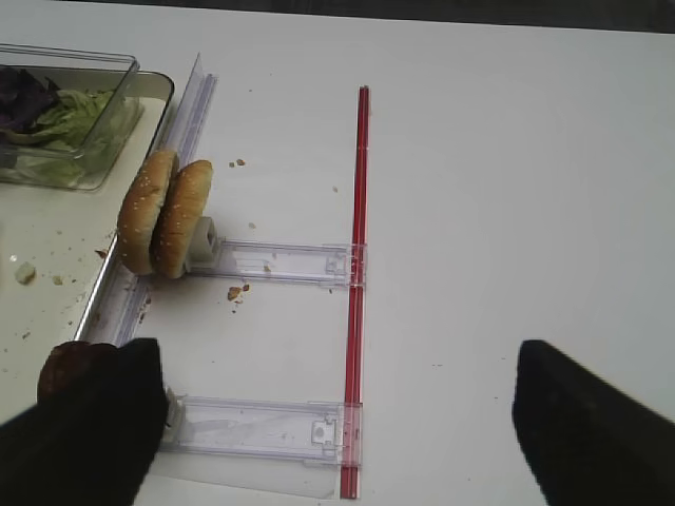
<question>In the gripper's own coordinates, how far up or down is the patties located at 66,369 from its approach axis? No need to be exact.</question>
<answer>10 cm down.</answer>
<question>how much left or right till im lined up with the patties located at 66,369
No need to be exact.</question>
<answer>15 cm to the left.</answer>
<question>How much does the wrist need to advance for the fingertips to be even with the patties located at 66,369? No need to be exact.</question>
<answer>About 15 cm.</answer>
